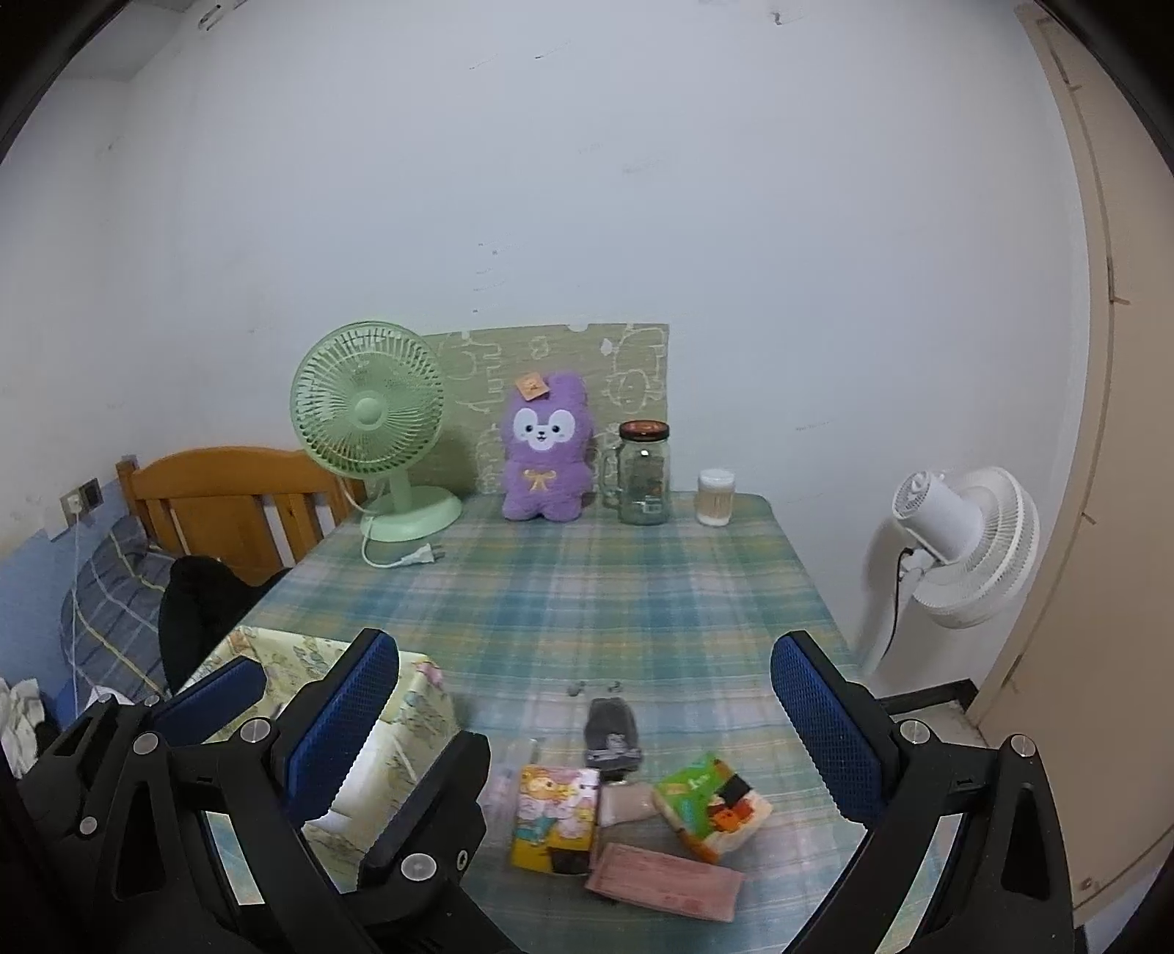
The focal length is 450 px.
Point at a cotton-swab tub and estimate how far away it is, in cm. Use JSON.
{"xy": [716, 497], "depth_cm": 63.2}
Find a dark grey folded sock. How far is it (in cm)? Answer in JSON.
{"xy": [613, 734], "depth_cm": 28.2}
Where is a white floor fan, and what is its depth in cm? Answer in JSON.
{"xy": [962, 547], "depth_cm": 54.0}
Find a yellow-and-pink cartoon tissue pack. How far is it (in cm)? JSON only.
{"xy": [552, 817], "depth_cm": 23.3}
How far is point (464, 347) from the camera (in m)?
0.690
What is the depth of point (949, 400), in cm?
63.5
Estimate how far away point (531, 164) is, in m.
0.551
